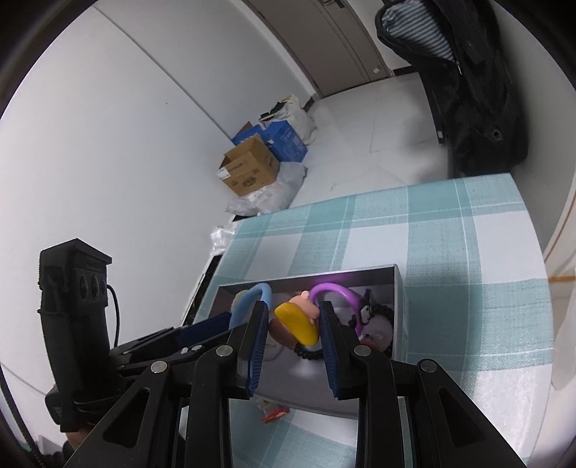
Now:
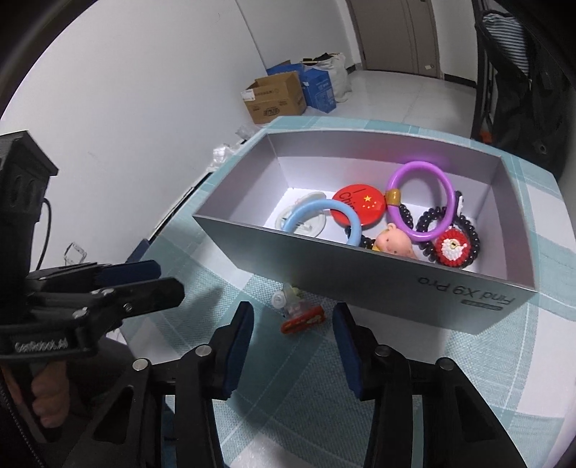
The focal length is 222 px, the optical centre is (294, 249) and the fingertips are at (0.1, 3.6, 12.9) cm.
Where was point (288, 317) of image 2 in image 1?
[264, 414]
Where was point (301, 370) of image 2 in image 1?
[282, 443]
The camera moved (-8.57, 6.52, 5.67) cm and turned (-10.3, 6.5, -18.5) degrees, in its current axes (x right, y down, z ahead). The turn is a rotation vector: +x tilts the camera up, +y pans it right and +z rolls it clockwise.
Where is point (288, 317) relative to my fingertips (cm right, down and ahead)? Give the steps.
Same point in image 1: (264, 414)
Lens distortion: too large to triangulate
Depth ≈ 12.5 cm
Right of the camera = (x − centre x) × depth / focal length = (288 − 294) × 12.5 / 222 = -0.3 cm
Down from the camera = (y − centre y) × depth / focal length = (317 − 249) × 12.5 / 222 = 3.8 cm
From the fingertips = (right, down, depth) − fingertips = (-0.3, 3.8, 12.5) − (0.1, 3.6, 12.9) = (-0.4, 0.2, -0.4) cm
Is that point where the fingertips would close? yes
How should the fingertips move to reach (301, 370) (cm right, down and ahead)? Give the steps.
Same point in image 1: (282, 443)
Lens distortion: too large to triangulate
Depth ≈ 11.7 cm
Right of the camera ≈ 0.4 cm
Down from the camera ≈ 7.1 cm
From the fingertips = (right, down, depth) − fingertips = (0.4, 7.1, 11.7) − (0.1, 3.6, 12.9) = (0.3, 3.5, -1.2) cm
Is that point where the fingertips would close? no
